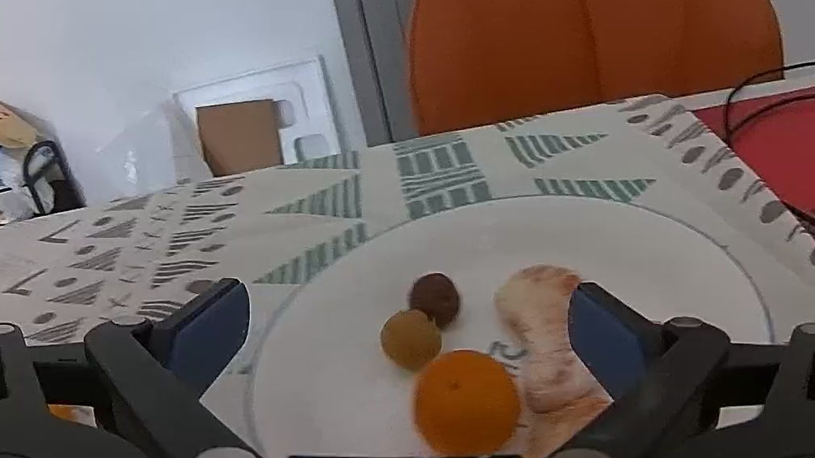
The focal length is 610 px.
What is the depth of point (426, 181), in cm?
43.5
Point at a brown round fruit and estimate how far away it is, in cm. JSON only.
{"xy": [435, 296], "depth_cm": 28.1}
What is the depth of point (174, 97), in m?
1.70
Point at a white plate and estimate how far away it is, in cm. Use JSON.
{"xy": [673, 258], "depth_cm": 25.2}
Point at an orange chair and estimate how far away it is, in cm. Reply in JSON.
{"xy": [592, 15], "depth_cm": 73.8}
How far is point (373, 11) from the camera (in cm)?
165.1
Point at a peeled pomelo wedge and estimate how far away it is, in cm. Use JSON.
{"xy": [539, 331], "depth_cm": 24.8}
